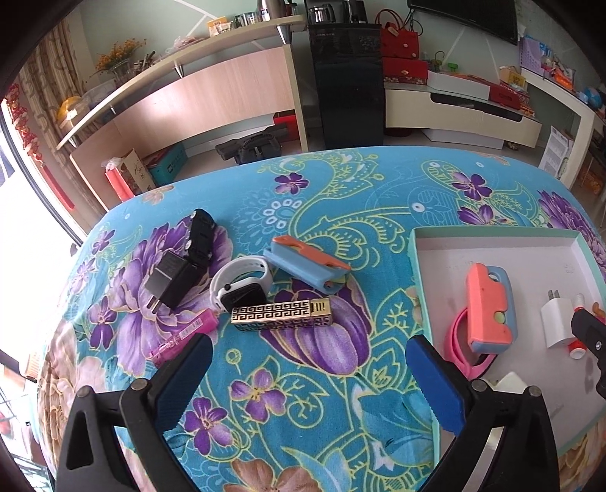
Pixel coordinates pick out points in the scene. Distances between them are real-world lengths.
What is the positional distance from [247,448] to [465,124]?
5.257 ft

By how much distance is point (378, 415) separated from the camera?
0.135 meters

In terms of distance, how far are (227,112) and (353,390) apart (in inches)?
56.18

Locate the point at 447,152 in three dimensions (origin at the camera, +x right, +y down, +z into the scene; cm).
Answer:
(22.6, -18.4, 29.3)

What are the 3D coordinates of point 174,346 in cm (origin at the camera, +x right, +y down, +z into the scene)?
(-12.1, 7.2, 17.7)

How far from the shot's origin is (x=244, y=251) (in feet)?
0.781

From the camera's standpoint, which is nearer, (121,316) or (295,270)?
(295,270)

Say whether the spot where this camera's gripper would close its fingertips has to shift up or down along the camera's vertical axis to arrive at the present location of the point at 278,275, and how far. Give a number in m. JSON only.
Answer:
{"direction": "up", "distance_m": 0.026}

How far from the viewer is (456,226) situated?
0.180m

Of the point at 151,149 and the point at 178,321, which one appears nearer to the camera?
the point at 178,321

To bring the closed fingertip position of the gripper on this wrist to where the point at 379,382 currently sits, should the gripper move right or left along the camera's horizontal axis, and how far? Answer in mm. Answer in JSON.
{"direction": "right", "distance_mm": 53}

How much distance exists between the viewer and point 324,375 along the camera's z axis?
0.527ft

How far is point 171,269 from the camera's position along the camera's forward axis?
20.9 cm

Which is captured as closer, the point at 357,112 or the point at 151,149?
the point at 357,112

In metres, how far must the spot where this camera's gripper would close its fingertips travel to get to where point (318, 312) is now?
0.043

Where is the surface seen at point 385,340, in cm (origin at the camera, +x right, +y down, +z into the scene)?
(6.1, 5.8, 16.9)

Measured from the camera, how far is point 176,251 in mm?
258

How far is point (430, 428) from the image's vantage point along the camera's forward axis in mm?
120

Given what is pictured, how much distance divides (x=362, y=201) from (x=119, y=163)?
1333 mm

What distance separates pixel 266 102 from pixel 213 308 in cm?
127.8

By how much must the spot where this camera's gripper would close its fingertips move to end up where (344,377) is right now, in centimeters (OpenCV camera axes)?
(2.8, 4.7, 2.7)

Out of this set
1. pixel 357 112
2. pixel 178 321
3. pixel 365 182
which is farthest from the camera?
pixel 357 112

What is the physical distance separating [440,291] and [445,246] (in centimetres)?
5.0

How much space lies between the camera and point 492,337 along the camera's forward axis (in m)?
0.112

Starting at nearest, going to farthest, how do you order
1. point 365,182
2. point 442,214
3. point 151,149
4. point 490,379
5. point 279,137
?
1. point 490,379
2. point 442,214
3. point 365,182
4. point 279,137
5. point 151,149

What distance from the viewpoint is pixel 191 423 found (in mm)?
141

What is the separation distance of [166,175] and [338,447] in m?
1.598
